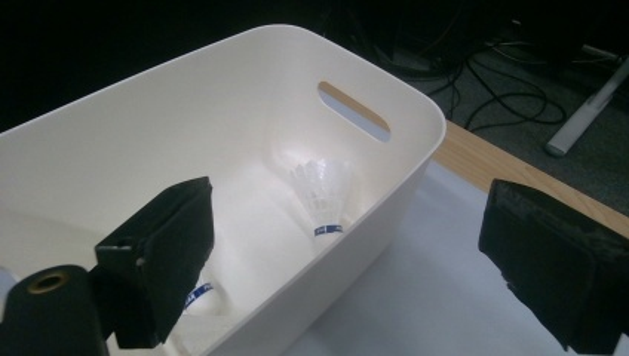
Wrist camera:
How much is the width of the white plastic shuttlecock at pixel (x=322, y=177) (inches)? Probably around 1.9 inches.
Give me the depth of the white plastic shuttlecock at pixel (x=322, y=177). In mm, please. It's 346 millimeters away.
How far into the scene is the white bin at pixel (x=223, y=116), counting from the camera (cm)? Depth: 30.2 centimeters.
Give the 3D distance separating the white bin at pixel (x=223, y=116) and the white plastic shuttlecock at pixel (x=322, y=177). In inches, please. It's about 4.7 inches.
